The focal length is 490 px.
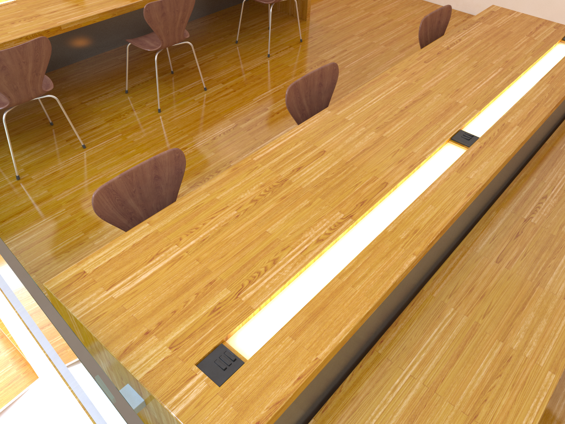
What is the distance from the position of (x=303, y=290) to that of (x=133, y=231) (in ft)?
1.92

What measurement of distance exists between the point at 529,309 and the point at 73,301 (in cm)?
156

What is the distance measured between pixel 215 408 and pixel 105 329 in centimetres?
38

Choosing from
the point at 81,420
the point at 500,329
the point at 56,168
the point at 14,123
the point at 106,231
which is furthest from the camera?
the point at 14,123

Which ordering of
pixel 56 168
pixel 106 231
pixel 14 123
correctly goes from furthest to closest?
pixel 14 123 → pixel 56 168 → pixel 106 231

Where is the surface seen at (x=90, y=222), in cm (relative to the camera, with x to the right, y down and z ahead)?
(-97, 5, 247)

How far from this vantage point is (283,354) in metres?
1.28

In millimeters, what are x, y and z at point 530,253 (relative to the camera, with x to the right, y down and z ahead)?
(1019, 169, 2010)

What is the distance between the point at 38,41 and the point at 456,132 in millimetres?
2041

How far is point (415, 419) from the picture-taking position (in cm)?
148

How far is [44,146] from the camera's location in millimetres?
2927

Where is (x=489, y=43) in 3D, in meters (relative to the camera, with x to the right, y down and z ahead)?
(1.18, -0.96, 2.78)

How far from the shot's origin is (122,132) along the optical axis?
121 inches

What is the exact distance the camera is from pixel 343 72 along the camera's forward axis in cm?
376

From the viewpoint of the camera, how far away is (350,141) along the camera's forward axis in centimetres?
201

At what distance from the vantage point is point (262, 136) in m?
3.08

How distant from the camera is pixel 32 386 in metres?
5.01

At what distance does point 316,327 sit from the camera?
1345 mm

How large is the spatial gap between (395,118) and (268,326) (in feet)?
3.91

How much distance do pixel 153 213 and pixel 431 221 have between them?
1001 millimetres

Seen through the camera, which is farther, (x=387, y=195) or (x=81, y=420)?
(x=81, y=420)

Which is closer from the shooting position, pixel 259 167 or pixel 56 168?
pixel 259 167

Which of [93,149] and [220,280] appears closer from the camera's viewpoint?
[220,280]
